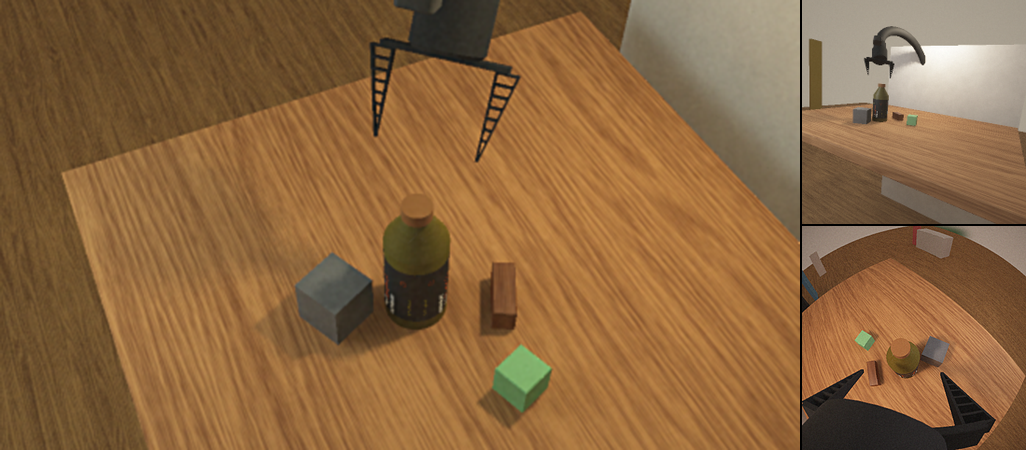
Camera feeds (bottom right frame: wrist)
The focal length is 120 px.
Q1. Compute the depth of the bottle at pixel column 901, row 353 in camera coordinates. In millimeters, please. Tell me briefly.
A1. Roughly 174 mm.

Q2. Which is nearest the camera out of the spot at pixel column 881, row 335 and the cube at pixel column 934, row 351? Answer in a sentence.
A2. The cube at pixel column 934, row 351 sits closer.

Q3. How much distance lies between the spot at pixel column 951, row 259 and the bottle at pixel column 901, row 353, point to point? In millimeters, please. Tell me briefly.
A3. roughly 2623 mm

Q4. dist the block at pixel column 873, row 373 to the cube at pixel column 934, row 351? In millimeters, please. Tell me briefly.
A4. About 164 mm.

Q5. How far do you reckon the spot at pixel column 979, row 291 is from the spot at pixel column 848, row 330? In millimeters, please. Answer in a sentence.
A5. That's roughly 1914 mm.

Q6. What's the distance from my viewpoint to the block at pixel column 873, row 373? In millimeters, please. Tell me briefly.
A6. 282 mm.

